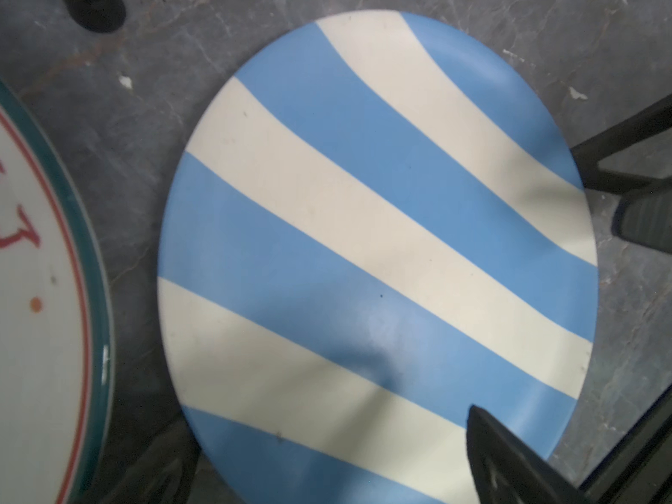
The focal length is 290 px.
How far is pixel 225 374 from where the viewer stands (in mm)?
92

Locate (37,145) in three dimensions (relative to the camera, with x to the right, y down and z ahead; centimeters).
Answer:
(-7.2, -2.4, 6.9)

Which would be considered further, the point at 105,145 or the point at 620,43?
the point at 620,43

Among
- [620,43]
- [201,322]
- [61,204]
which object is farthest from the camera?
[620,43]

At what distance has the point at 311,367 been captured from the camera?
0.103 meters

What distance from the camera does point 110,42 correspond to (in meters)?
0.095

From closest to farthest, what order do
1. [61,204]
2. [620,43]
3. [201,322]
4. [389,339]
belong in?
[61,204]
[201,322]
[389,339]
[620,43]

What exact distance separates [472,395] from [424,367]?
0.094 feet

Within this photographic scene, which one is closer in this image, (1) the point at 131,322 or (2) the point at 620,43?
(1) the point at 131,322

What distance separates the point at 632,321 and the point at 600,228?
60mm

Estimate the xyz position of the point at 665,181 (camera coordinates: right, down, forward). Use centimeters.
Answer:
(11.1, -2.2, 9.7)

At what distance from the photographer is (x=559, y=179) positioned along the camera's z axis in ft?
0.485

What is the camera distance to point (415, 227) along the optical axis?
122mm

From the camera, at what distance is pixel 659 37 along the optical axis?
0.667 ft

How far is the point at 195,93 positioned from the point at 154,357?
8.7 centimetres

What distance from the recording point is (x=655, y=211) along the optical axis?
3.93 inches

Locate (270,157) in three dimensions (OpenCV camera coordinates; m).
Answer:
(-0.023, -0.031, 0.103)

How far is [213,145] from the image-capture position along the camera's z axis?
0.095 metres

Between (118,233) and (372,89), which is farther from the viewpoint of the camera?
(372,89)

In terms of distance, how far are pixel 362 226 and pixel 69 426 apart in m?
0.102

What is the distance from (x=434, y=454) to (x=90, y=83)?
0.582 feet

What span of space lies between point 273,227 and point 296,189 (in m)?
0.016

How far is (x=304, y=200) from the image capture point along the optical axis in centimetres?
10.7
